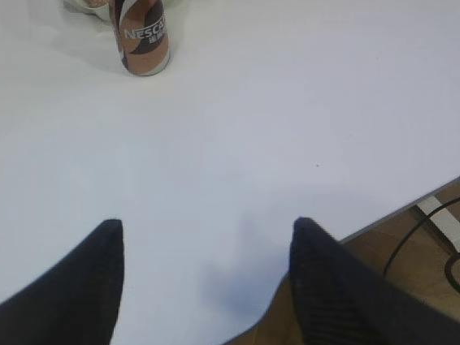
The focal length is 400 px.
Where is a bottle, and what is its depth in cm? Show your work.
Position in the image: (137, 17)
Edge pixels: (111, 21), (163, 12)
Apparent size = √((163 - 111)² + (21 - 12)²) = 53 px
True size ≈ 5.4 cm
Distance = focal length · true size / apparent size = 400 · 5.4 / 53 = 40.8 cm
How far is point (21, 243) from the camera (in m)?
0.349
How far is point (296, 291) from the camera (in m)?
0.113
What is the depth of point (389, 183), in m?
0.368
